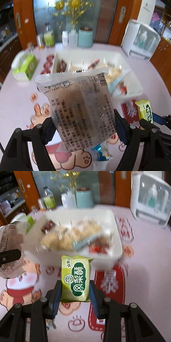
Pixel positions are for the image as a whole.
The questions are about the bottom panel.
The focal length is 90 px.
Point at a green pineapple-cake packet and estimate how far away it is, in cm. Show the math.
Position in the image: (75, 280)
Opposite edges: (75, 301), (76, 256)
Size in the image = √((76 - 75)² + (301 - 256)²) = 45 px
Real size ≈ 6.1 cm
Distance from the camera = focal length × real size / size in the image = 90 × 6.1 / 45 = 12.2 cm
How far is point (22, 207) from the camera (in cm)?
123.8
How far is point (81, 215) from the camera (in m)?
0.360
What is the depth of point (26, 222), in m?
0.144
